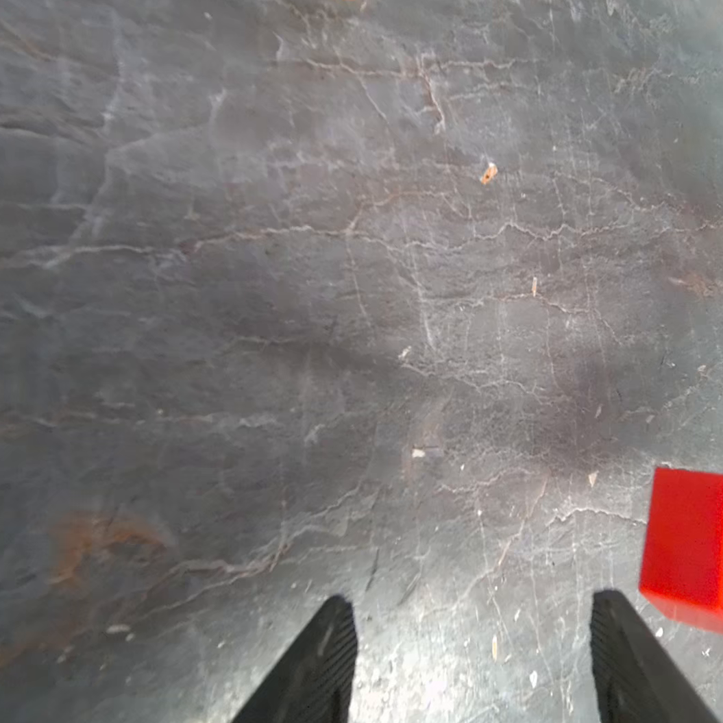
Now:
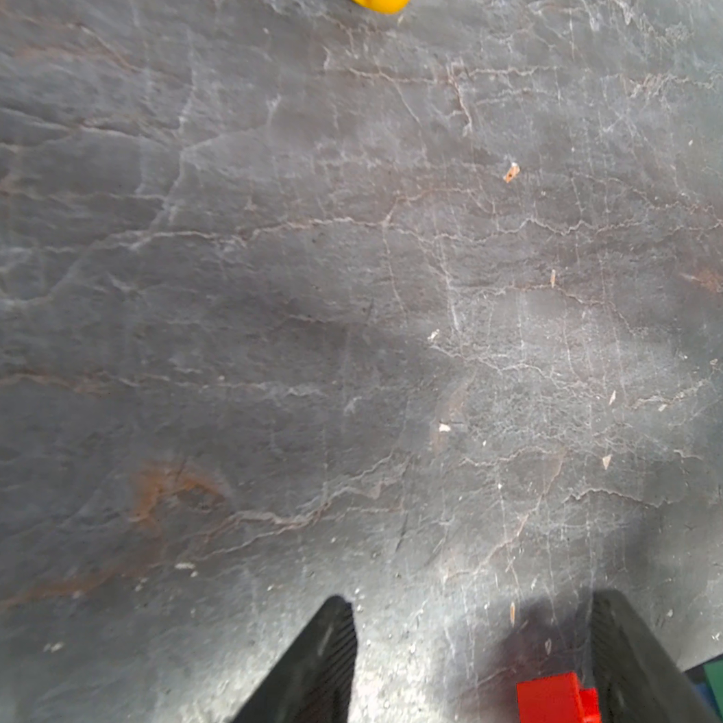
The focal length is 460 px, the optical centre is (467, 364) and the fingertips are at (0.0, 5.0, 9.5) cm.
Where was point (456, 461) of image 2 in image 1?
[431, 489]
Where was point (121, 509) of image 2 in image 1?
[39, 569]
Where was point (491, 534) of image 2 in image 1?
[471, 565]
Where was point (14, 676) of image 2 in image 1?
out of view
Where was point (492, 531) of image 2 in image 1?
[471, 561]
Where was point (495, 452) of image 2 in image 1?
[473, 476]
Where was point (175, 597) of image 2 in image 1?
[107, 666]
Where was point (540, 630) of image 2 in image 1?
[524, 663]
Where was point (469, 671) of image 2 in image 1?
[448, 714]
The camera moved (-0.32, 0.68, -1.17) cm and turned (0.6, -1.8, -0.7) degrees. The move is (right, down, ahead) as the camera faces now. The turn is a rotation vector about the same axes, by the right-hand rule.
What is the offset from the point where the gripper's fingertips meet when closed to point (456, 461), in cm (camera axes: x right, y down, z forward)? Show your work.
Match in image 1: (431, 489)
Lens distortion: small
With the camera's turn undone = (431, 489) rotated by (-0.6, 1.8, 0.7) degrees = (444, 494)
Parallax in y = 494 - 461 = 33 px
Pixels from centre = 494 - 364 = 130 px
Depth = (focal length × move down - pixels from centre × move ahead) / parallax = (460 × 0.68 - 130 × (-1.17)) / 33 = (312.8 - (-152.1)) / 33 = 464.9 / 33 = 14.1 cm
Right of the camera ≈ -0.3 cm
Down from the camera ≈ 2.8 cm
Offset = (right, down, depth) - fingertips = (-0.3, 2.8, 14.1) - (0.0, 5.0, 9.5) = (-0.3, -2.2, 4.6) cm
Between the fingers? no
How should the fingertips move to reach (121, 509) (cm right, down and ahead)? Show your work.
Match in image 1: (39, 569)
Lens distortion: small
With the camera's turn undone = (39, 569) rotated by (-0.6, 1.8, 0.7) degrees = (61, 564)
Parallax in x = 61 - 121 = -60 px
Pixels from centre = 61 - 467 = -406 px
Depth = (focal length × move right - pixels from centre × move ahead) / parallax = (460 × (-0.32) - (-406) × (-1.17)) / (-60) = (-147.2 - 475.02) / (-60) = -622.22 / (-60) = 10.4 cm
Right of the camera ≈ -7.8 cm
Down from the camera ≈ 3.1 cm
Offset = (right, down, depth) - fingertips = (-7.8, 3.1, 10.4) - (0.0, 5.0, 9.5) = (-7.8, -1.9, 0.9) cm
Between the fingers? no
